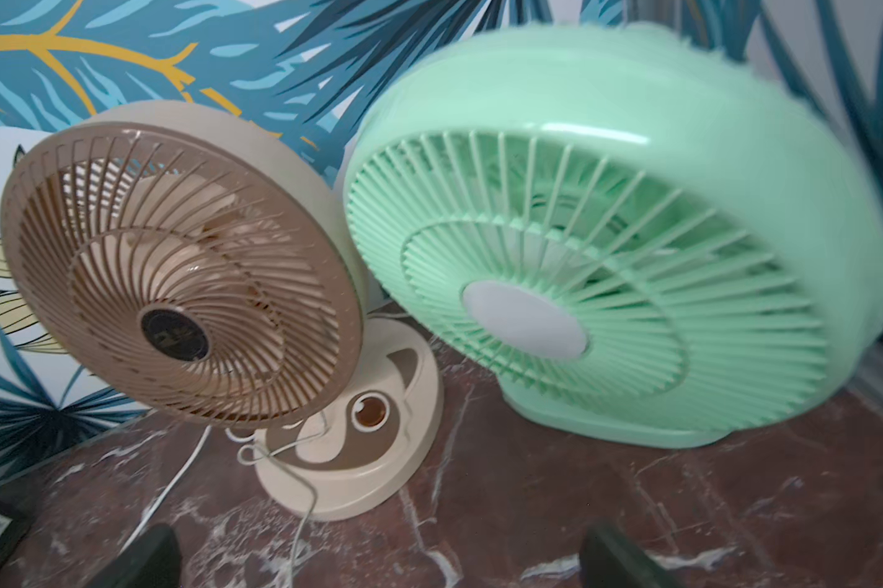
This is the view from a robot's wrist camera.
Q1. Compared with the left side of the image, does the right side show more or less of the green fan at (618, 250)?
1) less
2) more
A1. 2

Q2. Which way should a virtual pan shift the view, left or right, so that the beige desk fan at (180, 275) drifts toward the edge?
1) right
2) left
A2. 1

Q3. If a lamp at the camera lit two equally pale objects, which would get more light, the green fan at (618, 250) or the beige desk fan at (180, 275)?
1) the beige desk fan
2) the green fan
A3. 2

